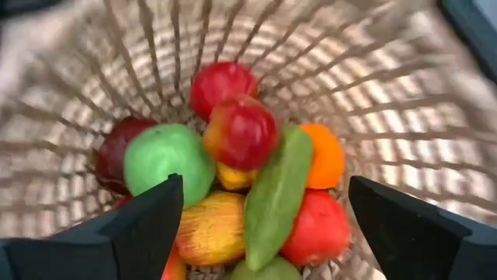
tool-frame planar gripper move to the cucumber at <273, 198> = 11 mm to the right, 59 mm down.
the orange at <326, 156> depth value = 252 mm.
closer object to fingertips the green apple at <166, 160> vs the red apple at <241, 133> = The red apple.
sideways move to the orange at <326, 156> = 69 mm to the right.
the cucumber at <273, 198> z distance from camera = 204 mm.
